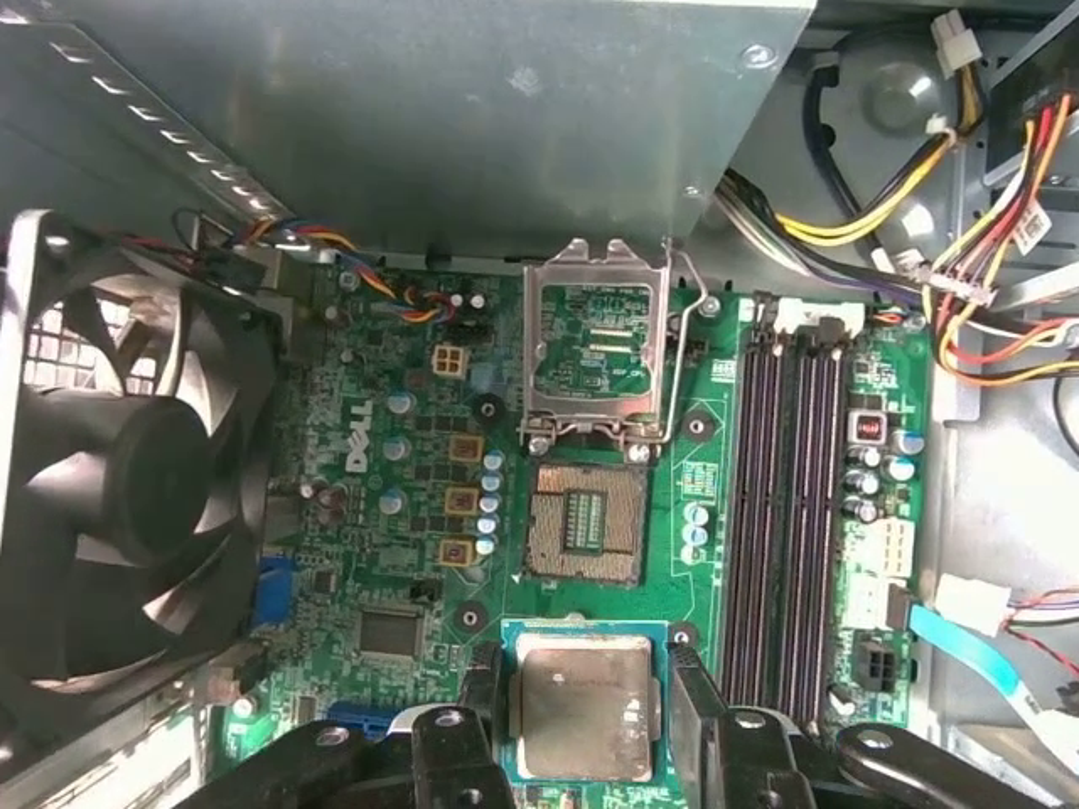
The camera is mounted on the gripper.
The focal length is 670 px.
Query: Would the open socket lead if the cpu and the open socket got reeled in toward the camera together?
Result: no
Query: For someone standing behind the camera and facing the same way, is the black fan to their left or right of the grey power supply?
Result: left
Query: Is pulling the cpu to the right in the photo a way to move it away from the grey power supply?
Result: yes
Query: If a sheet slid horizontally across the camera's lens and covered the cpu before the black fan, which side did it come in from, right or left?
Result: right
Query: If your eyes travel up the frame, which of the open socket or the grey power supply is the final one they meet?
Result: the grey power supply
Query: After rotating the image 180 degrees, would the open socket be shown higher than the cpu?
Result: no
